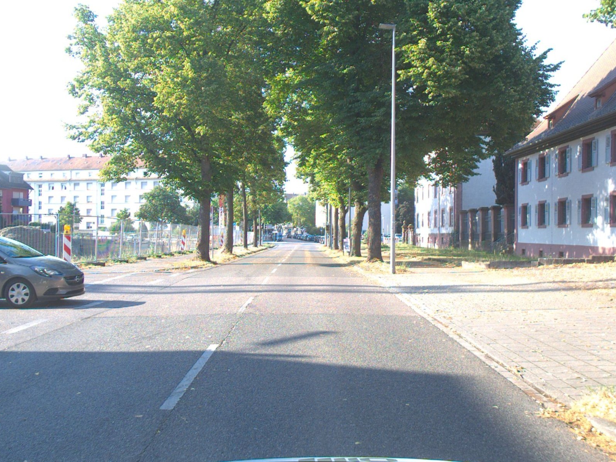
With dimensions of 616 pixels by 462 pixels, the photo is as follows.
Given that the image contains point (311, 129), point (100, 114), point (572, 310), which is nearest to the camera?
point (572, 310)

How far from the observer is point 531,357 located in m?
7.27

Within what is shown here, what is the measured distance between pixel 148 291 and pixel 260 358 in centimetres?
958

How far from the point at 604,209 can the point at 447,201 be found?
3494cm

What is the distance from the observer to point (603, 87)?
33.3 metres

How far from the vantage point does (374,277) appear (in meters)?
19.9

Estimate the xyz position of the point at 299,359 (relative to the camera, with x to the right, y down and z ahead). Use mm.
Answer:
(-98, 1399, 7093)

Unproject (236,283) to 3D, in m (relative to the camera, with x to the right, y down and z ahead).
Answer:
(-2.03, 1.41, 17.62)

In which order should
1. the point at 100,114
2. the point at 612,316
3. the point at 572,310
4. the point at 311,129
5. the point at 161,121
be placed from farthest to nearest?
the point at 311,129, the point at 100,114, the point at 161,121, the point at 572,310, the point at 612,316

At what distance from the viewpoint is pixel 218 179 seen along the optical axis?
109 ft

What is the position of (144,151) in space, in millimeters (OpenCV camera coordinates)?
(-8146, -3803, 31162)

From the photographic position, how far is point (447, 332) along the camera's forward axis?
9.14 m

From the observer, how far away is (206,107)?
24.5 m

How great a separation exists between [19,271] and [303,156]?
3434cm

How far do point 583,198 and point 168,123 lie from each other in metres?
22.7

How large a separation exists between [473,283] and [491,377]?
398 inches

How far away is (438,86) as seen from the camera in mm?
22288

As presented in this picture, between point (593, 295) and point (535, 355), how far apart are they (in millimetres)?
6272

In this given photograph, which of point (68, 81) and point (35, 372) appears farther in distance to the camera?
point (68, 81)

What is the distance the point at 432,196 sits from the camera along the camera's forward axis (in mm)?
74227

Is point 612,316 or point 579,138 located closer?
point 612,316

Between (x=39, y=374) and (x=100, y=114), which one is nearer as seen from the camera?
(x=39, y=374)

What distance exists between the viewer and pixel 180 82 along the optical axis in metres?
24.8
